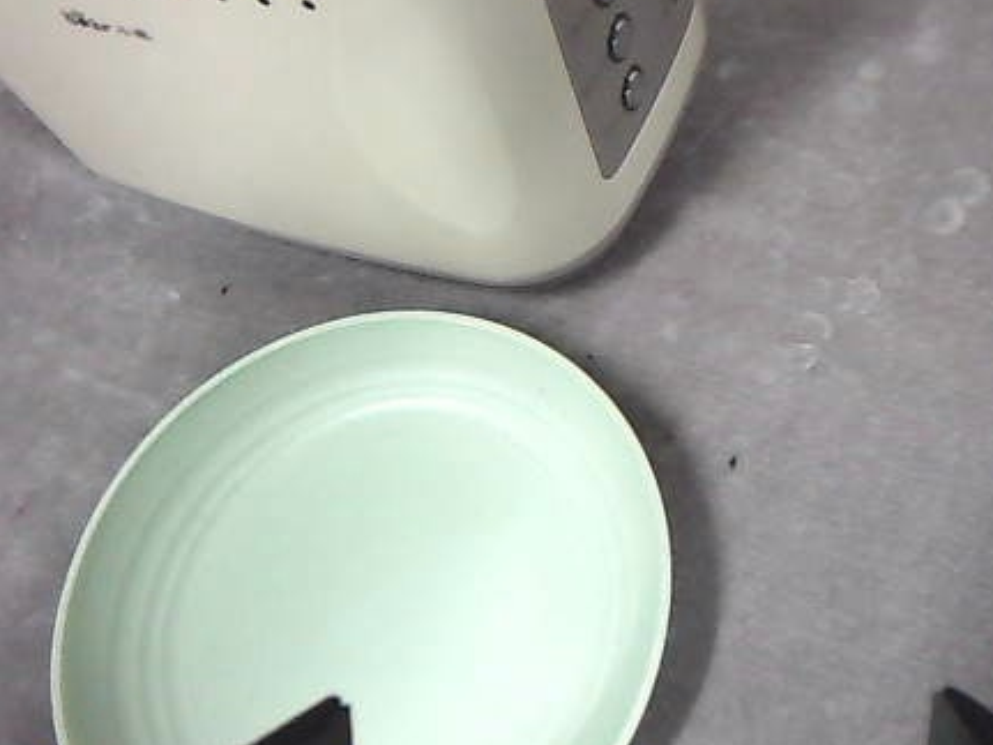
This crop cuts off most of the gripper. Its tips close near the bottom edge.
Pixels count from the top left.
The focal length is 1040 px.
(1) Tell me how much farther the gripper must advance to line up with the mint-green plate @ 153,552. (in millimeters) Answer in JSON.
Solution: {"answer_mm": 218}
(2) gripper has to go left to reach the mint-green plate @ 153,552? Answer in JSON.
Solution: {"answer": true}
